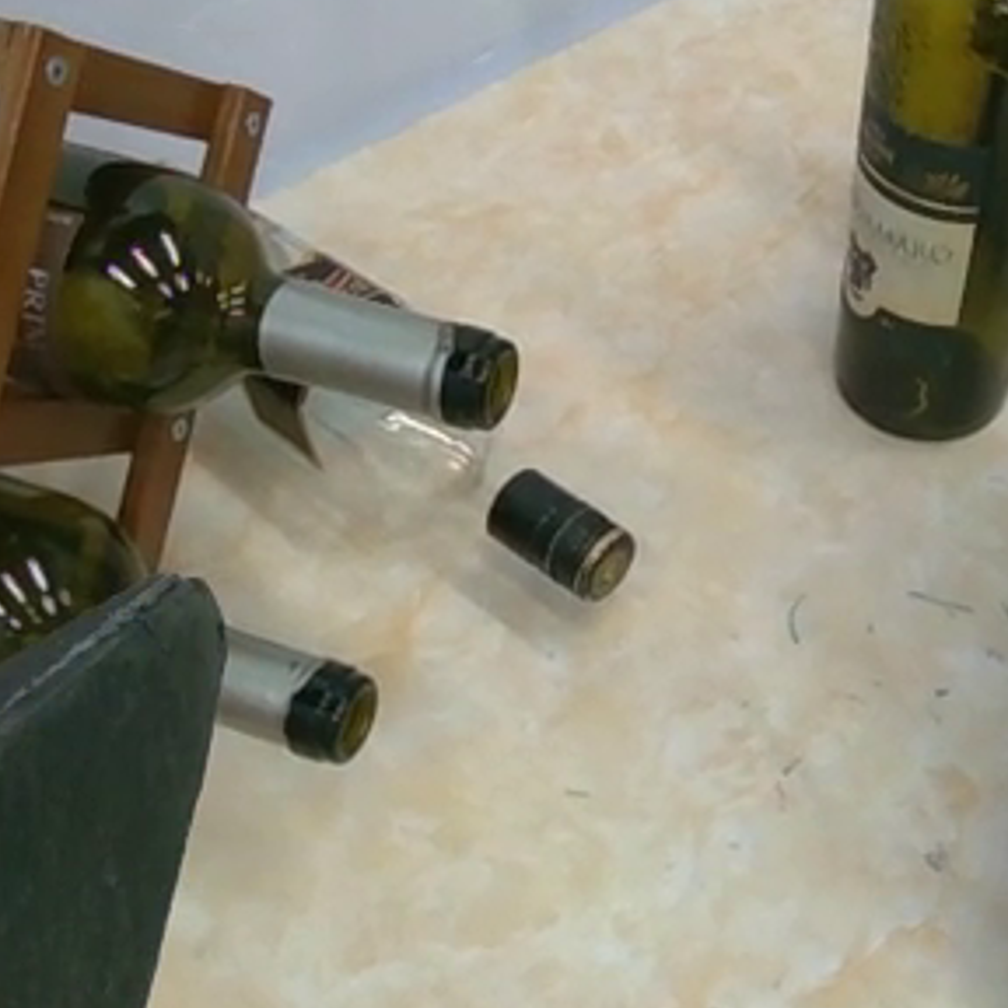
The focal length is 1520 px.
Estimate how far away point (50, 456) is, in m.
0.460
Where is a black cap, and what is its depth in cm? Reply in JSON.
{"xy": [544, 523], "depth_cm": 52.8}
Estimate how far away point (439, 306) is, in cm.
66.9
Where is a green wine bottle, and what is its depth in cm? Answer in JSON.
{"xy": [162, 313], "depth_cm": 43.2}
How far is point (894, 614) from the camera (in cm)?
55.6
